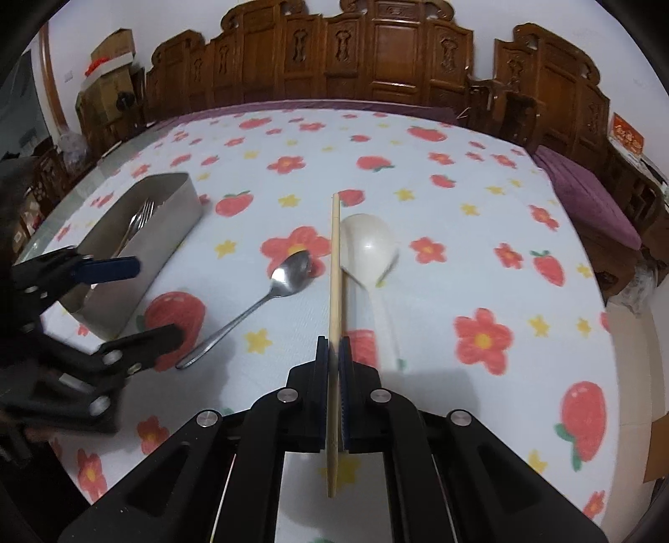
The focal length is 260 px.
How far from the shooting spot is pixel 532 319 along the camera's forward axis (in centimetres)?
18.0

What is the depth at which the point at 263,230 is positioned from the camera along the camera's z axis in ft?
0.846

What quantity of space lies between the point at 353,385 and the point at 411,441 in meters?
0.033

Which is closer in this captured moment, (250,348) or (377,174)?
(250,348)

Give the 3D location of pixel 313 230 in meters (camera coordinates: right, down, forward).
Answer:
(-0.020, -0.051, 0.254)

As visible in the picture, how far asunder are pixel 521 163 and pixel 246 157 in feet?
1.695

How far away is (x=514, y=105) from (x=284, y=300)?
0.873 m

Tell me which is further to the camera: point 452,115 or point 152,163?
point 452,115

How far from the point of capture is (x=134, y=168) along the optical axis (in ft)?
1.458

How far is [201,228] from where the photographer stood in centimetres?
26.9

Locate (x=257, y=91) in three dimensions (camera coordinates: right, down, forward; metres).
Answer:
(-0.404, -1.020, 1.057)

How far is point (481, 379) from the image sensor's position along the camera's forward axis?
15.5 cm

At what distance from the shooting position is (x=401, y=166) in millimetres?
332

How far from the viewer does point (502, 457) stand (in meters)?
0.044

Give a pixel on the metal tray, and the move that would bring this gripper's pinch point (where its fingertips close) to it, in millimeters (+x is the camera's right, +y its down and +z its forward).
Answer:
(167, 234), offset (-177, -87, 102)

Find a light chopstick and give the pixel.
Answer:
(335,301)

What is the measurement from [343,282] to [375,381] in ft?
0.422

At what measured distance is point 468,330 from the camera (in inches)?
7.09

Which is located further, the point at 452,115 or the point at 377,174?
the point at 452,115
